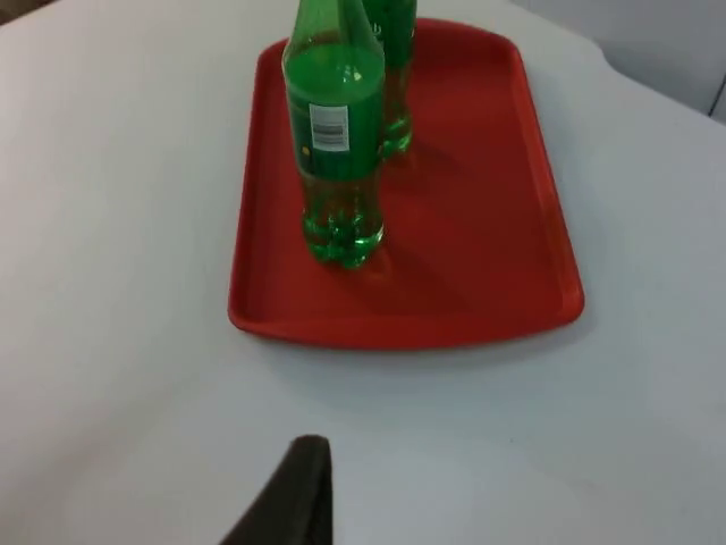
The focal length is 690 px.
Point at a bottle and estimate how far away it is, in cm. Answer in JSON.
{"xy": [334, 65], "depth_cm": 39.9}
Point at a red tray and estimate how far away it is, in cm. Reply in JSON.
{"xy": [472, 267], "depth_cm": 52.5}
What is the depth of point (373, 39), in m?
0.41
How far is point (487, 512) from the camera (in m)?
0.41
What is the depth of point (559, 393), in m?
0.46
